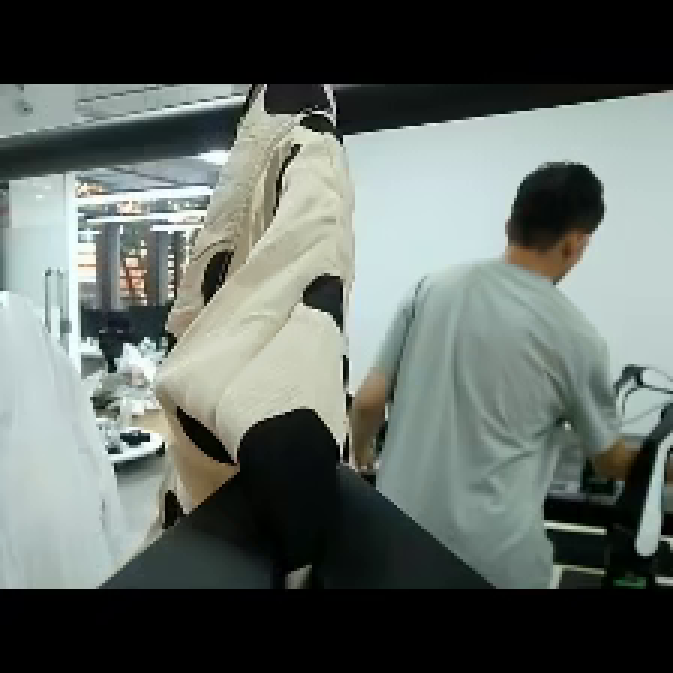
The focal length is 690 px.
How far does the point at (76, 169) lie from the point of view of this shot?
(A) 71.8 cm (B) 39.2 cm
B
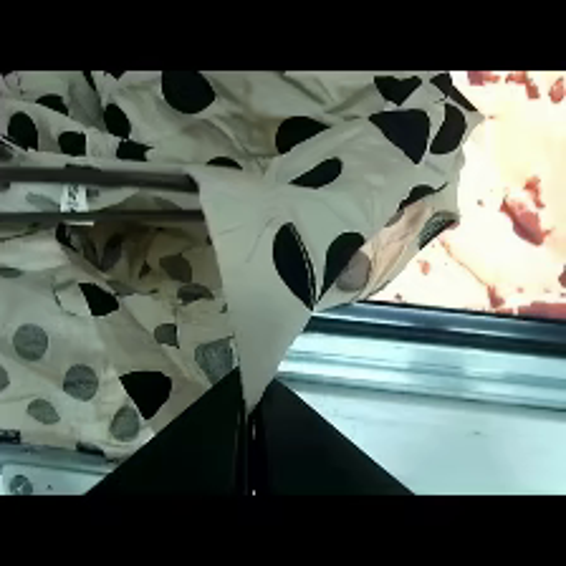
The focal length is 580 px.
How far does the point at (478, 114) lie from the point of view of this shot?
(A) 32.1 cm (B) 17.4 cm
A
